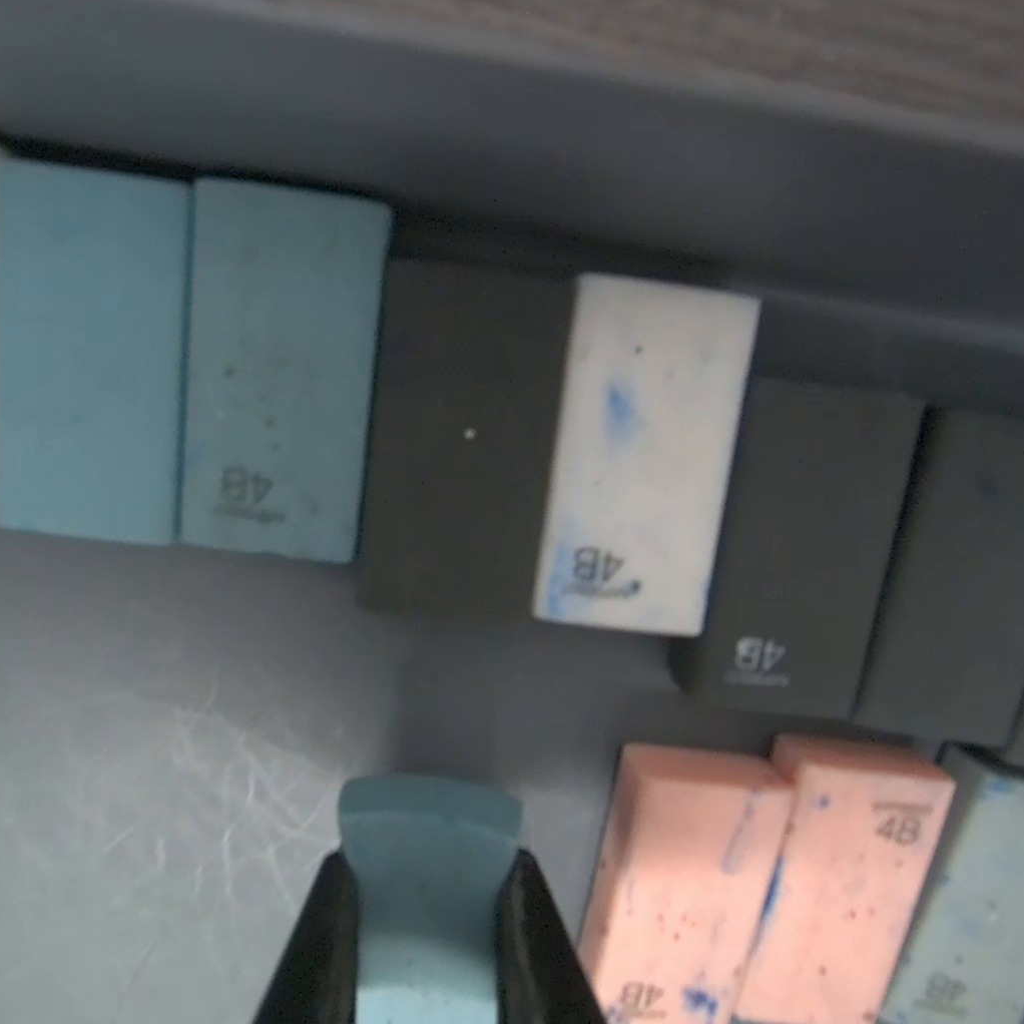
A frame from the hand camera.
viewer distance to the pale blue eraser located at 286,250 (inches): 3.3
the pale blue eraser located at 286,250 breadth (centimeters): 2.4
